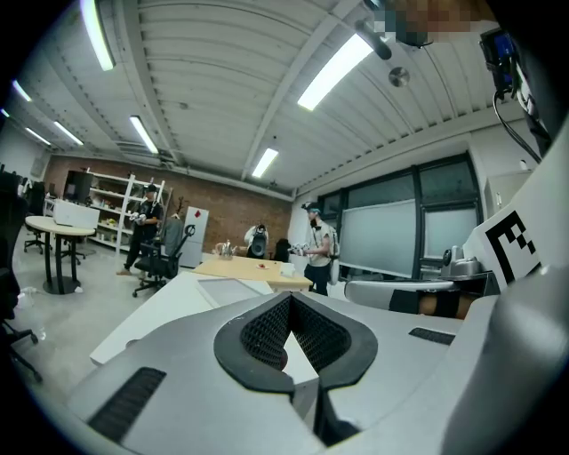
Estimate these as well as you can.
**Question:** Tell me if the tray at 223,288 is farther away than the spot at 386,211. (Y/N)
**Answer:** N.

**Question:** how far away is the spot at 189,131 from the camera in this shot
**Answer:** I'd estimate 202 cm.

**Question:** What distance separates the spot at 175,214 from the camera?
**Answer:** I'd say 277 cm.

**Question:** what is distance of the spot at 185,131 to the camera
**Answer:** I'd say 200 cm.

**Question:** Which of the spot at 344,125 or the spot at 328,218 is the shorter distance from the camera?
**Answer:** The spot at 344,125, by the look of it.

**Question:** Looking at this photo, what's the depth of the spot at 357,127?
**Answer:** 162 cm or so.

